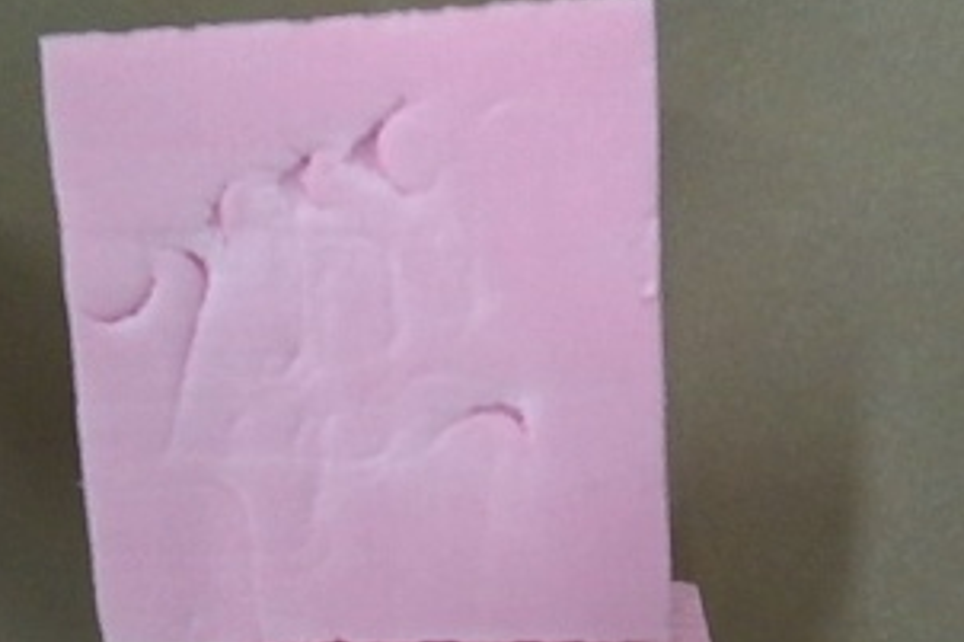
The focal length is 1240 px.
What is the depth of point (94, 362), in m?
0.118
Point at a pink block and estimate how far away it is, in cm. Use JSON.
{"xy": [362, 241], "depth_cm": 11.5}
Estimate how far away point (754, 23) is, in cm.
16.9
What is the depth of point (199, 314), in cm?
11.7
